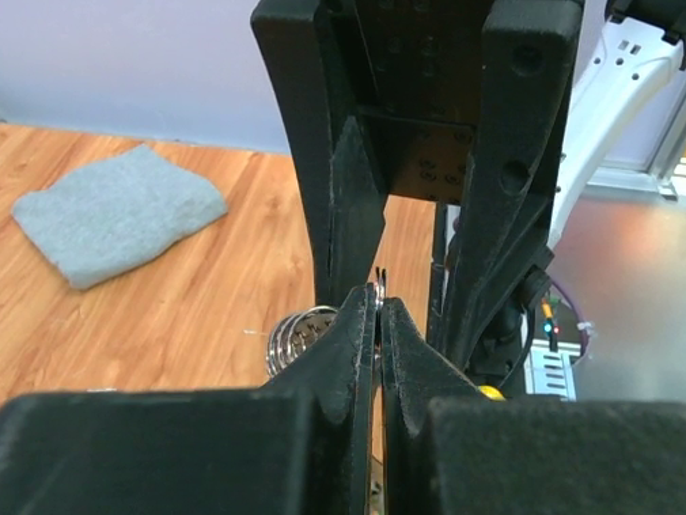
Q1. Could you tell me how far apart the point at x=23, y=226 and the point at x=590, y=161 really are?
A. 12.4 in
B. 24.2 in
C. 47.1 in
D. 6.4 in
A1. B

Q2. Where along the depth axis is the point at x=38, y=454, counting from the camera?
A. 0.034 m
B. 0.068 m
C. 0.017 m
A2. A

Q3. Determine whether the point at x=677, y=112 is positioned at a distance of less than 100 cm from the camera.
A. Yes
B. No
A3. A

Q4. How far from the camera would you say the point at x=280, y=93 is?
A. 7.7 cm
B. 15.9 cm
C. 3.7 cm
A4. B

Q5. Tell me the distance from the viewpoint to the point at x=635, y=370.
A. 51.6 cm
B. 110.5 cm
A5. A

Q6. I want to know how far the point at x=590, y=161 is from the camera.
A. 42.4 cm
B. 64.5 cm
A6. A

